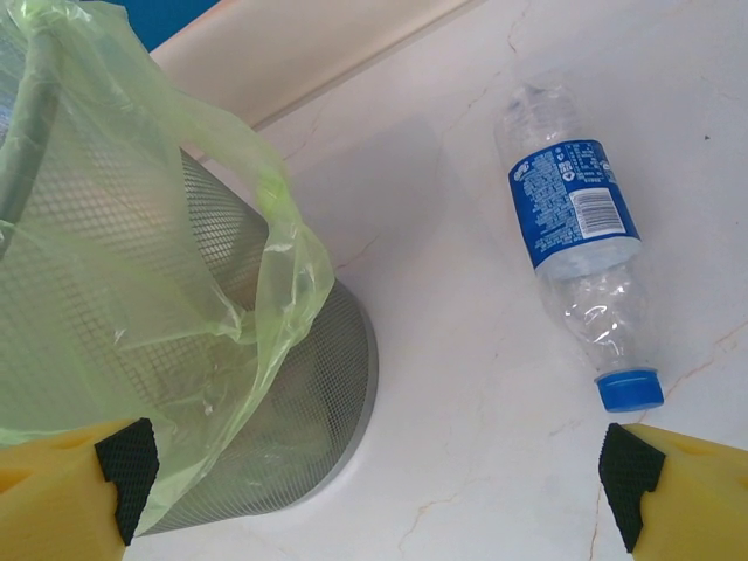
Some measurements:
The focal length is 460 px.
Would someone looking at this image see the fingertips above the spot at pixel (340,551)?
yes
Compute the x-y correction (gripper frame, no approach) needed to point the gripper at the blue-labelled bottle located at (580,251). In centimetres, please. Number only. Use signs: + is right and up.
(12.3, -3.7)
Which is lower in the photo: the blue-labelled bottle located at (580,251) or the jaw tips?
the jaw tips
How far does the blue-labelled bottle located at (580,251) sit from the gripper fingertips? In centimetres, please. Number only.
22.8
